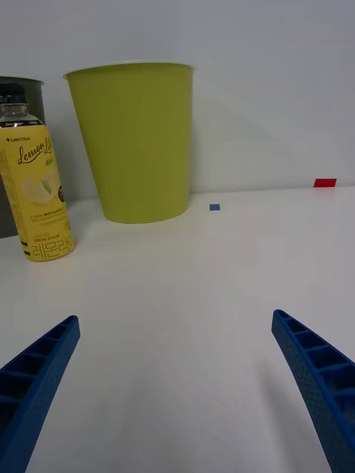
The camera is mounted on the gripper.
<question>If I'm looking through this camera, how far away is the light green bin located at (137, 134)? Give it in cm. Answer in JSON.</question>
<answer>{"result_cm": 41.4}</answer>
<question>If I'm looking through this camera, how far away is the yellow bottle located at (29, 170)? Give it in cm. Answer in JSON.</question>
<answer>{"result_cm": 32.3}</answer>
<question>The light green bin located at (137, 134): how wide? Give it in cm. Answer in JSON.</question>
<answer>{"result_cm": 16.6}</answer>
